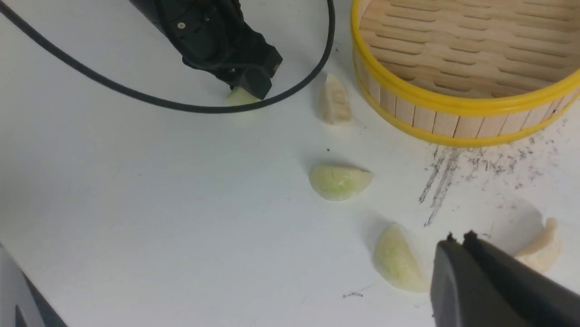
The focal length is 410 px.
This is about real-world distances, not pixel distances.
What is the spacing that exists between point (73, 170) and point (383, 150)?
0.34 m

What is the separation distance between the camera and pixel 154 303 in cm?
37.9

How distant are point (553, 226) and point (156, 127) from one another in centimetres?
39.9

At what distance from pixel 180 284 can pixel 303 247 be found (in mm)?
120

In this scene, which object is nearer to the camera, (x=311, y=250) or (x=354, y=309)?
(x=354, y=309)

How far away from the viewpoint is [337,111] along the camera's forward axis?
402 millimetres

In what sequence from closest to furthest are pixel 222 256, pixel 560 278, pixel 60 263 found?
pixel 560 278 → pixel 222 256 → pixel 60 263

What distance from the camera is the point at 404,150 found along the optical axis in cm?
39.1

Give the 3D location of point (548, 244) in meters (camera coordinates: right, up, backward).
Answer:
(0.185, -0.054, -0.307)

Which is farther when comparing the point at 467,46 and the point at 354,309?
the point at 467,46

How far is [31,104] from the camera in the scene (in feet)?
1.74

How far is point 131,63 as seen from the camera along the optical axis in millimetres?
521

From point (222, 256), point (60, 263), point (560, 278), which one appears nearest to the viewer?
point (560, 278)

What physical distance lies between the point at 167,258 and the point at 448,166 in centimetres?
27.7

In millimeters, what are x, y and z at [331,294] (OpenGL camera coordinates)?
(28, -104, -349)

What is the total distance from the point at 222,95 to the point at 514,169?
30.7cm

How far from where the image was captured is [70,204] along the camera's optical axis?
44.7 centimetres

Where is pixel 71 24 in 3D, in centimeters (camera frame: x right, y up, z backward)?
(-32.0, 20.7, -58.3)

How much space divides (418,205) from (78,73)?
45.3cm

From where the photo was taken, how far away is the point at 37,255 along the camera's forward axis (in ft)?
1.41

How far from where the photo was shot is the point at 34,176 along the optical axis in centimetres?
47.6

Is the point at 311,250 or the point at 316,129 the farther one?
the point at 316,129

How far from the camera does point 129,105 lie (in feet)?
1.61
